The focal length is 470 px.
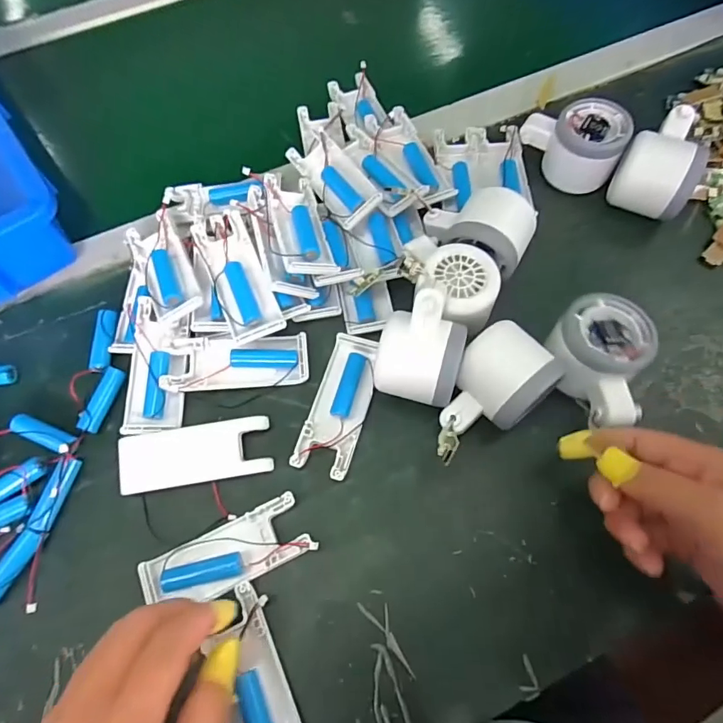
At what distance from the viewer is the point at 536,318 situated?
395 millimetres

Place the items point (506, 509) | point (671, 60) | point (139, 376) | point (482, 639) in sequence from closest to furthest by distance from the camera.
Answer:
1. point (482, 639)
2. point (506, 509)
3. point (139, 376)
4. point (671, 60)

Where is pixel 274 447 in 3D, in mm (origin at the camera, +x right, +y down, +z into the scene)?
(-63, 62, 342)

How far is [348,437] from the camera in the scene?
33.5 cm

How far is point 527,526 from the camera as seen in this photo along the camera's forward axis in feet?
1.025

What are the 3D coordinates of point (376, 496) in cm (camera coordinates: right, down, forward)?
(1.0, 9.3, 32.7)

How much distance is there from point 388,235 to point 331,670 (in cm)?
30.6

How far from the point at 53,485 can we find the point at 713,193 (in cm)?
56.8

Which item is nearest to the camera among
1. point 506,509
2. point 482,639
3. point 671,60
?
point 482,639

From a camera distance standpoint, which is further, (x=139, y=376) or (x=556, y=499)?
(x=139, y=376)

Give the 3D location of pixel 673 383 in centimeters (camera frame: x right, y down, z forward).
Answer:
(22.9, 1.6, 34.8)

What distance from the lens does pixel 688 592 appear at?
29.2 centimetres

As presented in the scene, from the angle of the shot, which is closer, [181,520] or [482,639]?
[482,639]

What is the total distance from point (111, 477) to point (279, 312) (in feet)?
0.546

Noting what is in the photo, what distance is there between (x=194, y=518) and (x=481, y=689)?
0.677 ft

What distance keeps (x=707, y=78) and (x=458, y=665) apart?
1.835 feet

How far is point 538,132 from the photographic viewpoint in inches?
16.22

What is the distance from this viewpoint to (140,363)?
0.354m

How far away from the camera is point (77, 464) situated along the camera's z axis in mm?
338

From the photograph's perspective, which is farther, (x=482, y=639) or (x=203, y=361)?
(x=203, y=361)

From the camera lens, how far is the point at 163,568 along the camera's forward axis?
0.302m

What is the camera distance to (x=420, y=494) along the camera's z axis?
325mm

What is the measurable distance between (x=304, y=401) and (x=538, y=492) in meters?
0.176
